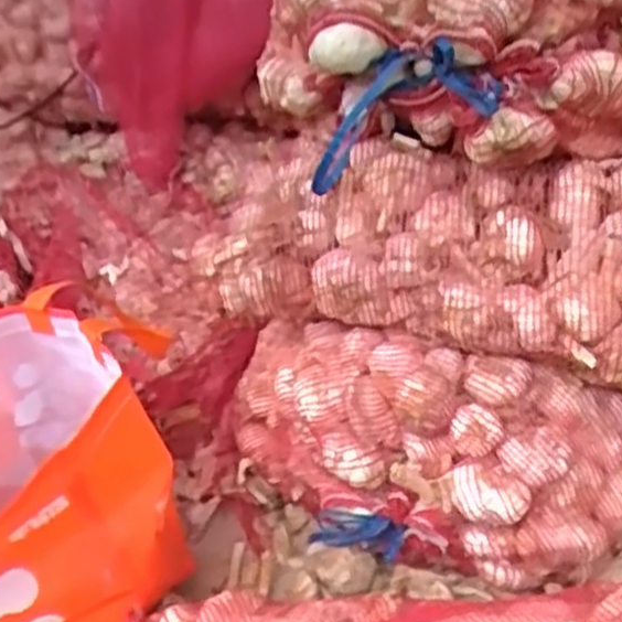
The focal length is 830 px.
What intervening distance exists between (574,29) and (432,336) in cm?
24.9

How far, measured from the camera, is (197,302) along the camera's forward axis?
942 millimetres

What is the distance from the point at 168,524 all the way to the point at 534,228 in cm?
39.5

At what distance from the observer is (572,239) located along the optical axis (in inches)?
23.95

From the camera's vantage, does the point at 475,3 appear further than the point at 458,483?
No

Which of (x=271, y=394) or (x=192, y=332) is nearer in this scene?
(x=271, y=394)

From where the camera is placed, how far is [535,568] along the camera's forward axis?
0.692 m

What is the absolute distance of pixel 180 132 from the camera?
1.037m

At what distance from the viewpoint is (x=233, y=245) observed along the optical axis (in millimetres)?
718

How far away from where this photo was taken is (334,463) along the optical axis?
2.239 feet

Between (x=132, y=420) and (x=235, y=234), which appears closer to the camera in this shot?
(x=132, y=420)

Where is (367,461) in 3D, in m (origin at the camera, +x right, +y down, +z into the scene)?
(0.046, 0.123, 0.682)

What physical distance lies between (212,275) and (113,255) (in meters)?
0.280

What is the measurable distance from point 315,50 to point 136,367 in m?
0.390

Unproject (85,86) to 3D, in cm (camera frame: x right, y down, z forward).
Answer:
(-27.2, -27.1, 100.8)

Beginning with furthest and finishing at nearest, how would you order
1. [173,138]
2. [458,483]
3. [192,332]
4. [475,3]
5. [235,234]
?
[173,138], [192,332], [235,234], [458,483], [475,3]

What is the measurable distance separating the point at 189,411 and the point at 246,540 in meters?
0.141

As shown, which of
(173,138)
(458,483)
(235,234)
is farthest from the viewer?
(173,138)

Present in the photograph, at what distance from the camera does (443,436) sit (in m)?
0.656

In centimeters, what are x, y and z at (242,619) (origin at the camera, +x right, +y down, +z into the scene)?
(-5.0, 22.4, 61.1)

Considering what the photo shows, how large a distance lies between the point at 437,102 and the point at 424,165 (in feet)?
0.178

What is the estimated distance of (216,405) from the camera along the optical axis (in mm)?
877

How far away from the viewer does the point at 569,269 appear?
61.0 cm
